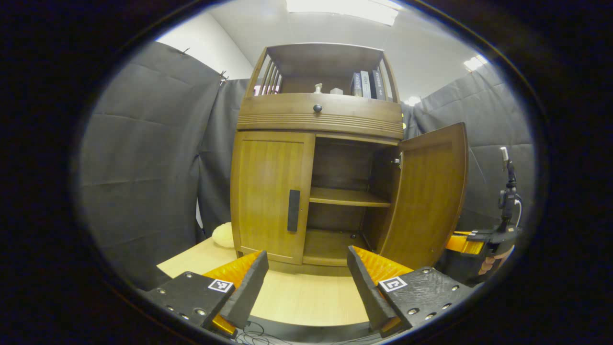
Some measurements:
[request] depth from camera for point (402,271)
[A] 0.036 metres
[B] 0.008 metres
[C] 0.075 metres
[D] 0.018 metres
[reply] C
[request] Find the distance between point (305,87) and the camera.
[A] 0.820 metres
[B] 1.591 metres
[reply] A
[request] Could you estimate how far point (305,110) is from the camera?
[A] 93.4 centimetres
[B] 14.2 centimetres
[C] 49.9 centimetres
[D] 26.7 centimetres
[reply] C
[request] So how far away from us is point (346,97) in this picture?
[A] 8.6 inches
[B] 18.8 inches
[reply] B
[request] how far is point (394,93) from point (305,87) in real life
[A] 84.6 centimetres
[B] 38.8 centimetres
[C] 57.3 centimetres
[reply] C
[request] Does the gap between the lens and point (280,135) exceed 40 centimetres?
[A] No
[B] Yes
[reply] B
